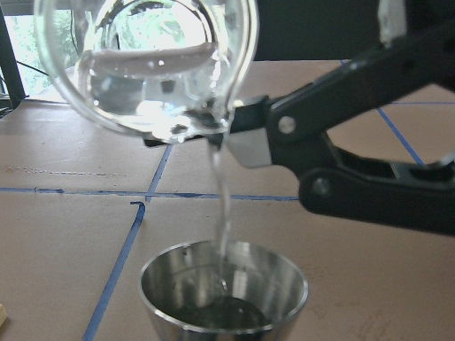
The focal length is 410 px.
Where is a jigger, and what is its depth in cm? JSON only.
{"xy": [224, 316], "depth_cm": 19.2}
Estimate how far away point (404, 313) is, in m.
0.378
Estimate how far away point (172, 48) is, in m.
0.116
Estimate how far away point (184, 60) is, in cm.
11.6
